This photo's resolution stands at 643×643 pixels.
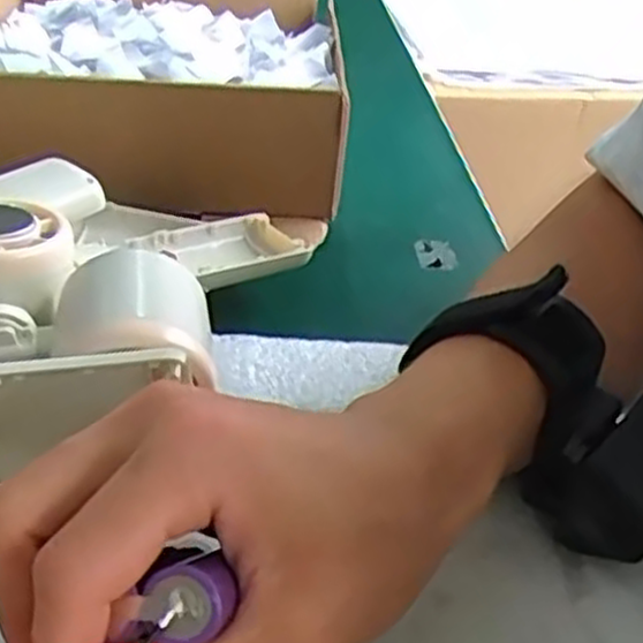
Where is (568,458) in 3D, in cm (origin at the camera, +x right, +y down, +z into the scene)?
(8.0, 4.5, 29.1)

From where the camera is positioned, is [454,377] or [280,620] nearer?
[280,620]

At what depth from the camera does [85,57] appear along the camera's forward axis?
17.82 inches

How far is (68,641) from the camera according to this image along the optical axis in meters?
0.176

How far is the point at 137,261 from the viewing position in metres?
0.317

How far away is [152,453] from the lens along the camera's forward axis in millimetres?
189

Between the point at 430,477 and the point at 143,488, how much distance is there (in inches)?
3.20

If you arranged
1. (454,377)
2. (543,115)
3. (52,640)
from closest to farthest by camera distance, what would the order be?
(52,640), (454,377), (543,115)

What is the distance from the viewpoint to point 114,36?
0.488 meters

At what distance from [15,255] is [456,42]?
3.705 ft

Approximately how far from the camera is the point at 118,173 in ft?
1.403

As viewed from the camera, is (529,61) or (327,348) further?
(529,61)

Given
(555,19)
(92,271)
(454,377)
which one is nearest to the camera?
(454,377)

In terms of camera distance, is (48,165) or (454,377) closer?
(454,377)

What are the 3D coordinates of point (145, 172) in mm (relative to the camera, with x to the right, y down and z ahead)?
(-86, -72, 431)

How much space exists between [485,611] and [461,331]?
89 millimetres

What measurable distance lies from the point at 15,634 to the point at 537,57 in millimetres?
1342

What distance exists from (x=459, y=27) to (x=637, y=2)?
301 mm

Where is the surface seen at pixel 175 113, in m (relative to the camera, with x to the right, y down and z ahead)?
(-0.070, -0.099, 0.423)

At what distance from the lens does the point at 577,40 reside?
1.390 meters

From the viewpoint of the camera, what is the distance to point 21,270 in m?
0.306

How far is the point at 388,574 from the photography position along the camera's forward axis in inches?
8.16

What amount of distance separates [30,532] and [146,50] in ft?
1.146
